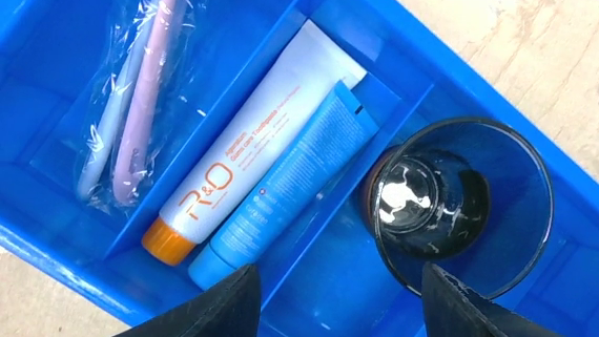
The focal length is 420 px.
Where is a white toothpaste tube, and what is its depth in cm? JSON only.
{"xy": [311, 63], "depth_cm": 25.4}
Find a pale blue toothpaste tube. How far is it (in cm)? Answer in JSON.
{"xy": [339, 126], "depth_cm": 25.6}
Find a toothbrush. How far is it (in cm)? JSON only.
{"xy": [129, 167], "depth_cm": 23.4}
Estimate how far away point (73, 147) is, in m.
0.251
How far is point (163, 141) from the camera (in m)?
0.240
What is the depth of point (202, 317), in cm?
9.3
